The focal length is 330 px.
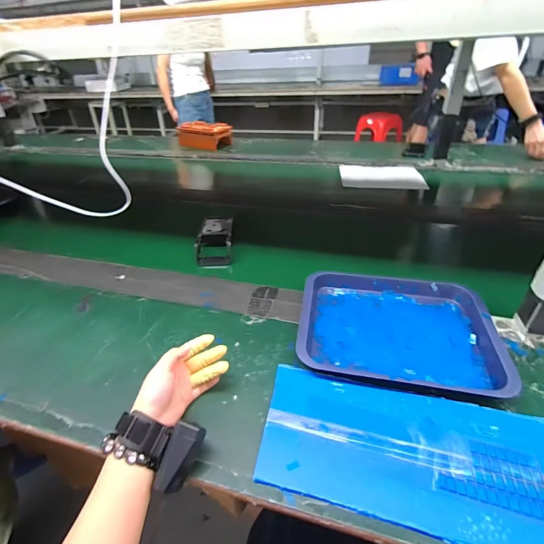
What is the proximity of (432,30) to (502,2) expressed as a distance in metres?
0.066

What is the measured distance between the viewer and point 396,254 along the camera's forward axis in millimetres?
1416

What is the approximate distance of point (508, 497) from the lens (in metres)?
0.372

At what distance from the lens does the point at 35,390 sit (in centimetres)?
48.4

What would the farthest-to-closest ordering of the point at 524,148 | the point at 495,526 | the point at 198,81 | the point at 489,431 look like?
the point at 198,81, the point at 524,148, the point at 489,431, the point at 495,526

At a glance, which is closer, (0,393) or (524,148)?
(0,393)

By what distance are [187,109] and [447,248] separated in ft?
6.367

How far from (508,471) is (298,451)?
0.741 feet

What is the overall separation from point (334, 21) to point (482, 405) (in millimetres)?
519

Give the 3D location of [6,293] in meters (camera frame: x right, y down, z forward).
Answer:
(-0.555, 0.043, 0.654)

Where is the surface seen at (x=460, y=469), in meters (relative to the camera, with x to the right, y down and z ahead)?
(0.205, 0.215, 0.391)

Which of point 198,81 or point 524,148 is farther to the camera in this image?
point 198,81

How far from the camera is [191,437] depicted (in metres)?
0.379

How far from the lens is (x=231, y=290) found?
63.5 cm

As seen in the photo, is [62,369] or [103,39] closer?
[103,39]

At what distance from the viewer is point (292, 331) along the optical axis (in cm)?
55.1

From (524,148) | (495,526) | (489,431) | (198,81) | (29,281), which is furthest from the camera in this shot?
(198,81)

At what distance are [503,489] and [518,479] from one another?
2.1 cm

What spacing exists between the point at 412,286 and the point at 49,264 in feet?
2.540

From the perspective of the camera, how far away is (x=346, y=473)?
390mm

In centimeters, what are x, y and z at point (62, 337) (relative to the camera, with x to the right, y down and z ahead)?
(-36.8, 11.2, 55.9)

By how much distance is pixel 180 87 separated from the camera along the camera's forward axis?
2270mm

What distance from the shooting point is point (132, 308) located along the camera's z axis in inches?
23.96
